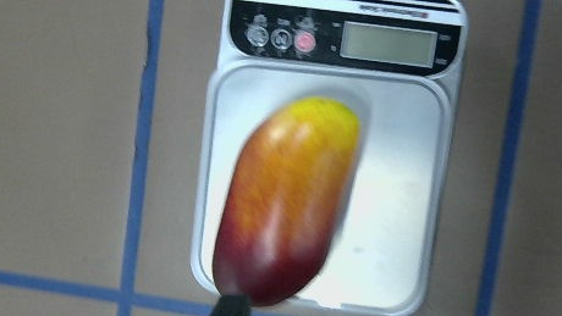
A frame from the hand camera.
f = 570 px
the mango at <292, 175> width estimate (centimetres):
5.7
